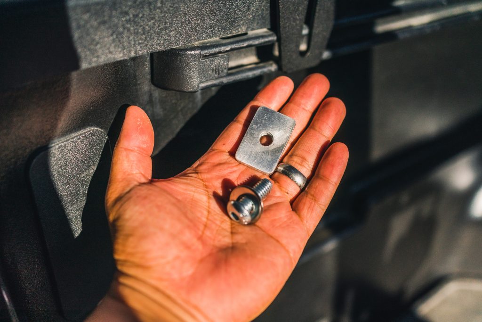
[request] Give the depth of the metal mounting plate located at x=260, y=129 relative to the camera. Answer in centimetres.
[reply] roughly 33.0 cm
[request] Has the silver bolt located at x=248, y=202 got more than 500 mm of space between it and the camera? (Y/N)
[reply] N
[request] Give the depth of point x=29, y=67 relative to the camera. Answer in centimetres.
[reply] roughly 23.9 cm
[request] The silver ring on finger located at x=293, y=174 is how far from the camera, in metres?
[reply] roughly 0.330 m
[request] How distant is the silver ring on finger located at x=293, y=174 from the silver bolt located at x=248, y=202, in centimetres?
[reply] roughly 5.1 cm
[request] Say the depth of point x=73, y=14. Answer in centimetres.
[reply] roughly 24.0 cm
